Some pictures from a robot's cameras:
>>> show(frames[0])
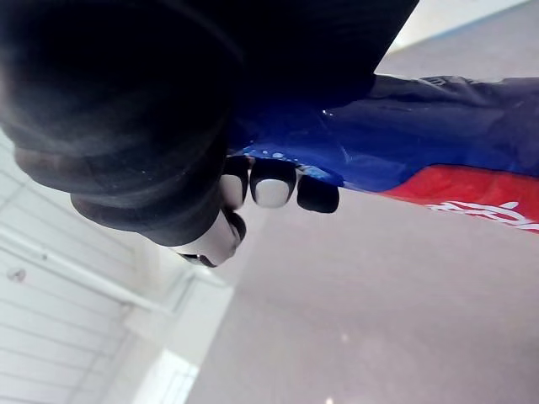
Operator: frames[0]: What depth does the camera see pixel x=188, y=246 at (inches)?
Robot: 3.7
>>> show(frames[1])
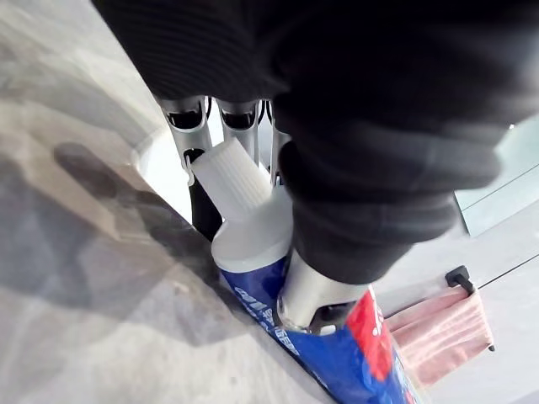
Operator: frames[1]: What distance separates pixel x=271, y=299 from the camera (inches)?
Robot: 3.6
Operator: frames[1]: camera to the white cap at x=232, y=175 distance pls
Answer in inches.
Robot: 3.4
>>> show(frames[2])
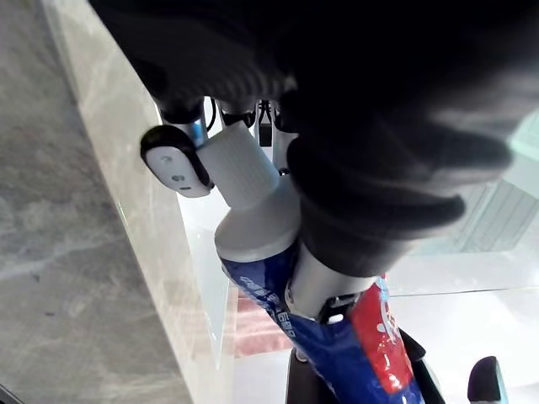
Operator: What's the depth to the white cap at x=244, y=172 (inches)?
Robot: 3.6
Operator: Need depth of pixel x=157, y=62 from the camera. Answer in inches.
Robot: 2.5
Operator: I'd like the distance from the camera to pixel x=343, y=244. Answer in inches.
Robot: 2.7
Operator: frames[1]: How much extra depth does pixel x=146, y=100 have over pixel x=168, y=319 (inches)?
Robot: 2.6
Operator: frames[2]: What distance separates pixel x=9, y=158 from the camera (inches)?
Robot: 3.4
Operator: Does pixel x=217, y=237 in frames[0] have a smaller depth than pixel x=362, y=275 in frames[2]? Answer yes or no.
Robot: no
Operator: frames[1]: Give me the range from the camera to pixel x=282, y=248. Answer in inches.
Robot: 3.2
